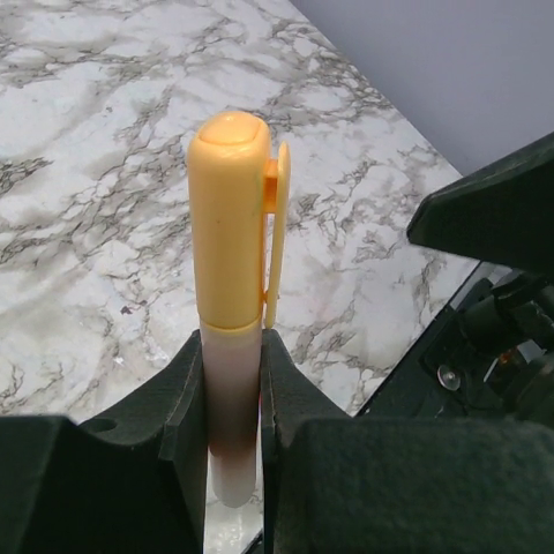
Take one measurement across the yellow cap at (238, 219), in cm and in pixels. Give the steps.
Actual size ≈ 4.4 cm
Endpoints: (238, 112), (238, 329)
Apparent size = 329 − 112 = 217 px
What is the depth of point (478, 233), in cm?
11.7
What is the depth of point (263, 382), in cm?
10.0
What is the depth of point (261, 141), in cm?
8.0
